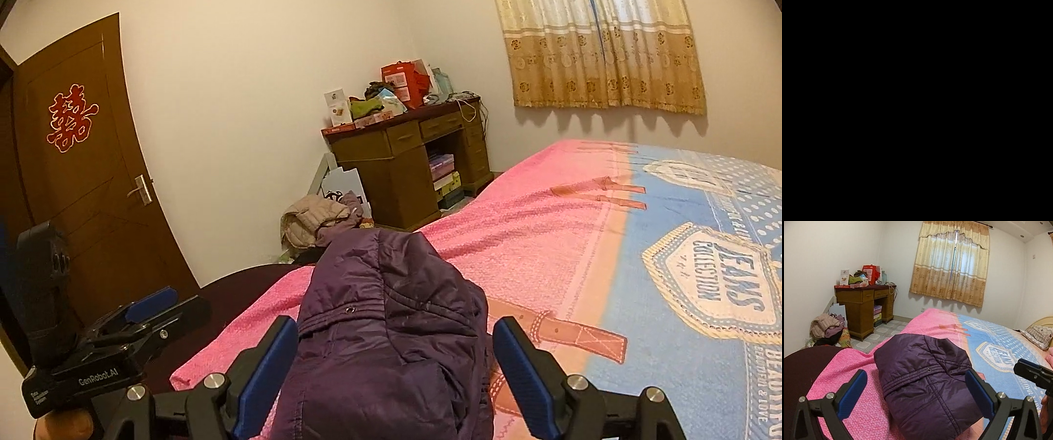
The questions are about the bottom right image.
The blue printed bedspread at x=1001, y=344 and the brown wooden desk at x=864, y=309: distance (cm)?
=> 152 cm
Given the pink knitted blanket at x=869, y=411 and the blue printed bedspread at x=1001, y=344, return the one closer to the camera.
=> the pink knitted blanket
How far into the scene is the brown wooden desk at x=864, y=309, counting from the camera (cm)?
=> 139 cm
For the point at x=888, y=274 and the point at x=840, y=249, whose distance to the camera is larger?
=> the point at x=888, y=274
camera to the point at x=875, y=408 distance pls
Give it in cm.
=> 22 cm
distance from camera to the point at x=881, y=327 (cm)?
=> 193 cm
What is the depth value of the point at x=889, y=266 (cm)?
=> 202 cm
